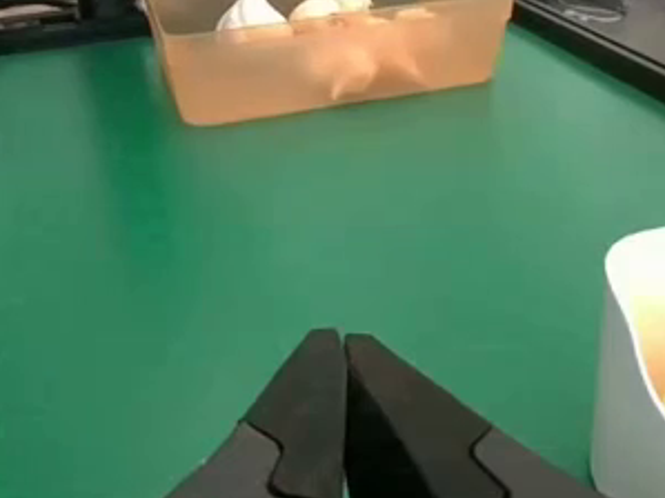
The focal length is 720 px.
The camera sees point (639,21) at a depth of 307 centimetres.
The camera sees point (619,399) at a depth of 22 centimetres.
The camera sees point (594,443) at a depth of 24 centimetres.
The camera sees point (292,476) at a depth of 6 centimetres.
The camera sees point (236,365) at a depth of 29 centimetres.
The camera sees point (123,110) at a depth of 51 centimetres.
